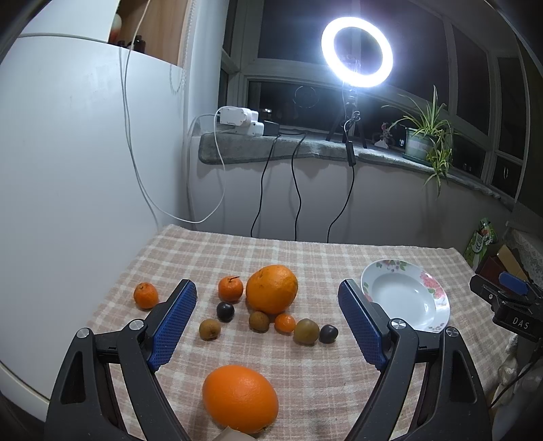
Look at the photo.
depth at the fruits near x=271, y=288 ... 25.3 centimeters
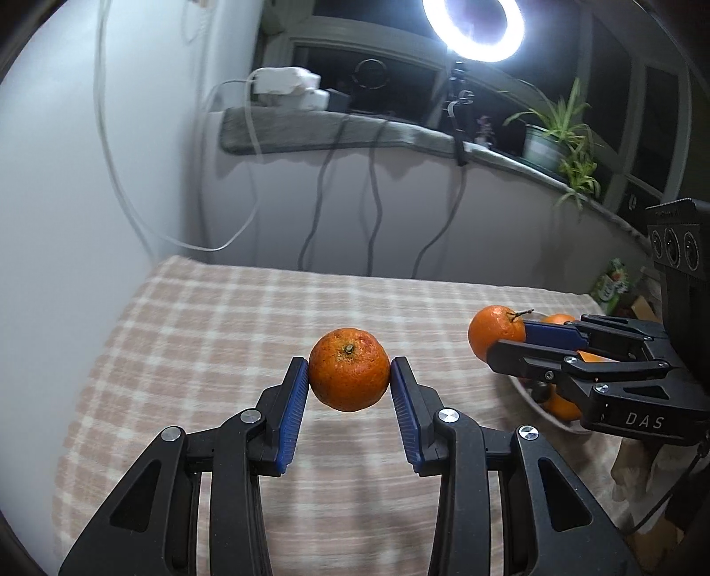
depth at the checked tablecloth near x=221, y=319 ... 25.7 centimeters
